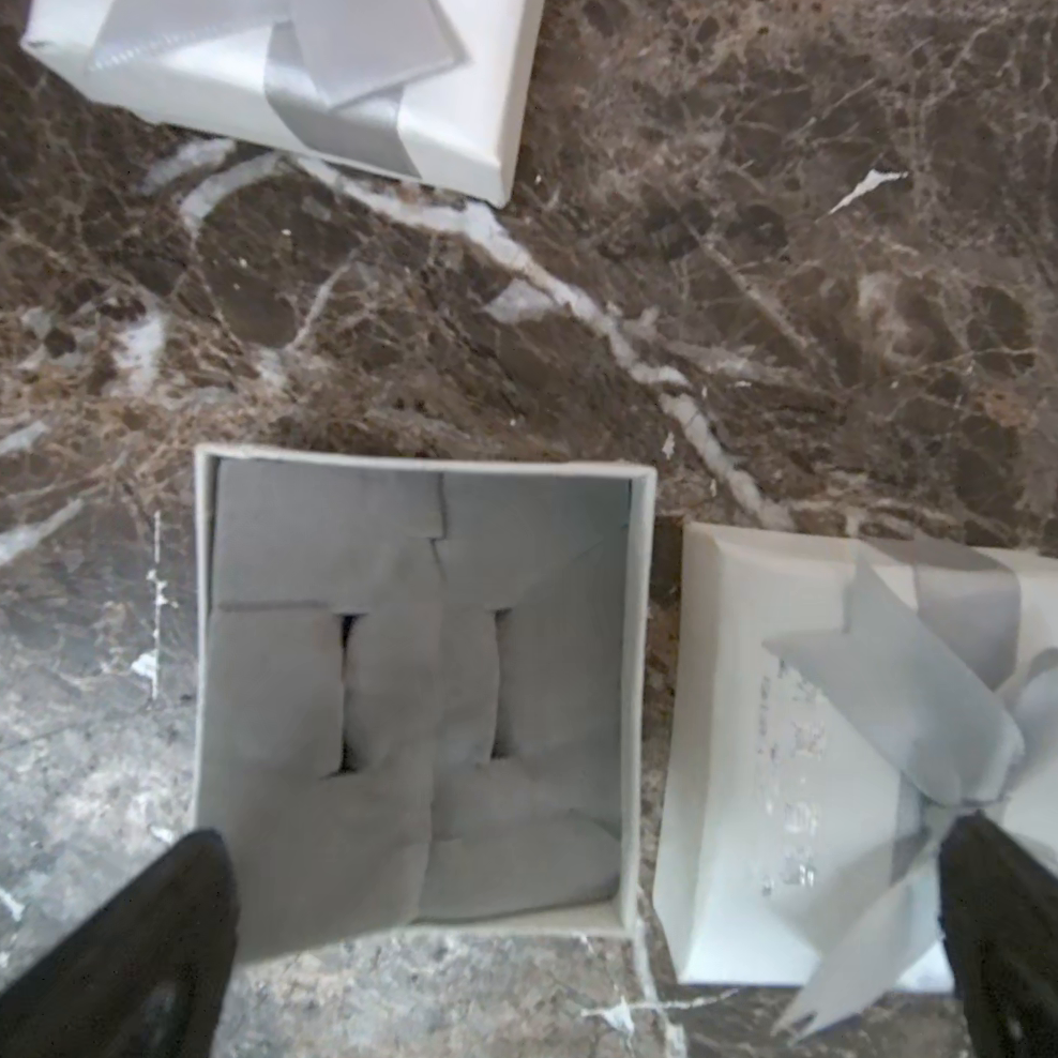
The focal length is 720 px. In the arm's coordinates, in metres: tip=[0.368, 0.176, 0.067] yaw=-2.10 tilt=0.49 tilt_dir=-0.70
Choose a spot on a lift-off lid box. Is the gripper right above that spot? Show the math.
Lift-off lid box: at (417, 695)
Where the gripper would land: (572, 779)
Gap right in the picture: about -0.024 m
Gap up in the picture: about 0.016 m
Picture right, in the arm's axes = (cos(yaw), sin(yaw)) = (cos(-2.10), sin(-2.10)) = (-0.505, -0.863)
Picture up, in the arm's axes = (-sin(yaw), cos(yaw)) = (0.863, -0.505)
Move = gap right * picture right + gap up * picture up = -0.024 * (-0.505, -0.863) + 0.016 * (0.863, -0.505) = (0.026, 0.013) m
Goal = tip + move = (0.368, 0.176) + (0.026, 0.013) = (0.394, 0.189) m
Length of the move = sqrt(0.026^2 + 0.013^2) = 0.029 m
Lined up (within 0.02 m)? 0.029 >= 0.02, so no
